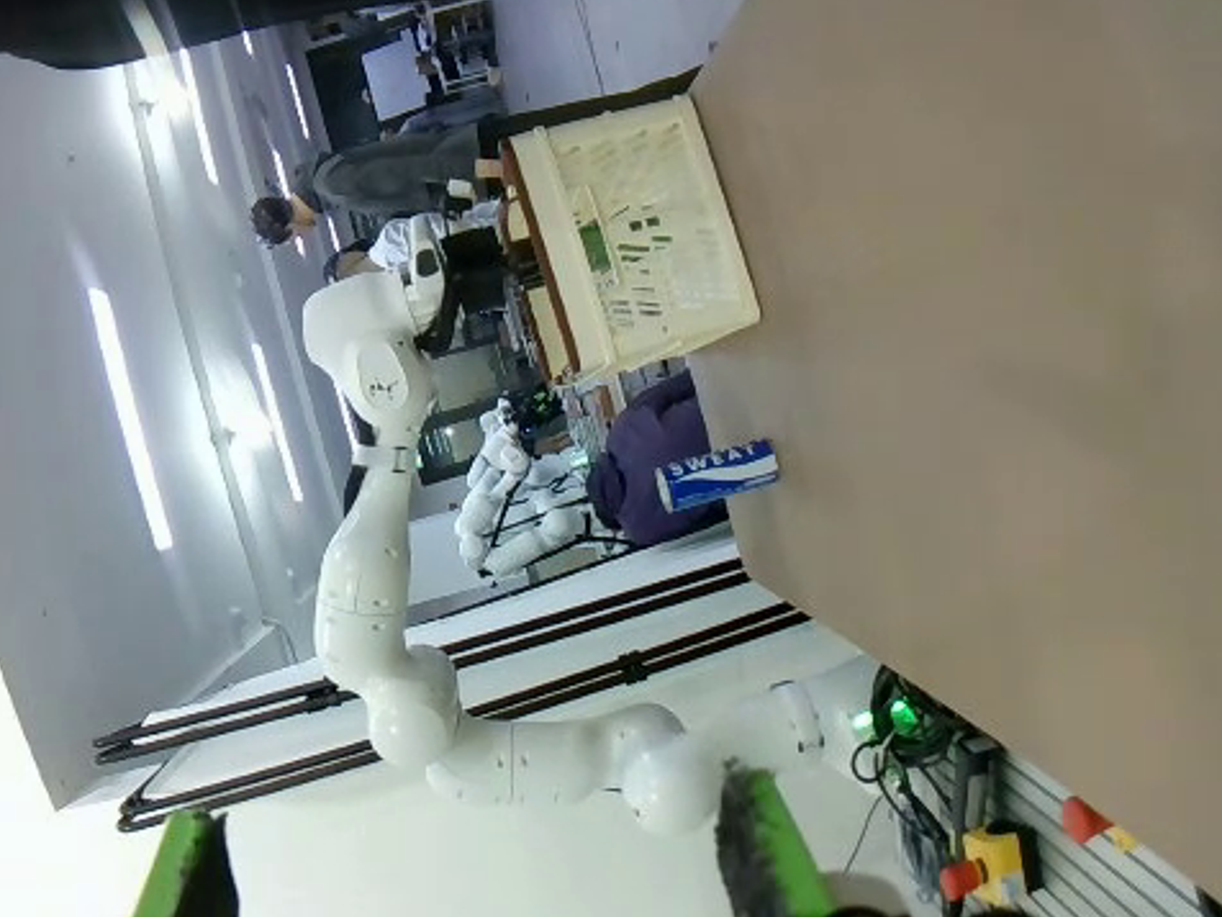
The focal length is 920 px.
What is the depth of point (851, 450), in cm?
77.2
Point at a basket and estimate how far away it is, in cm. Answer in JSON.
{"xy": [622, 193], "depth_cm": 88.5}
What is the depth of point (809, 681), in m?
1.165
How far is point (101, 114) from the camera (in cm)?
374.9
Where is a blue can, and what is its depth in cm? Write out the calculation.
Location: (740, 468)
Edges: (661, 492), (774, 457)
Span in pixels = √((774 - 661)² + (492 - 457)²) = 118 px
Real span ≈ 13.5 cm
Depth = focal length · real span / span in pixels = 920 · 13.5 / 118 = 105.3 cm
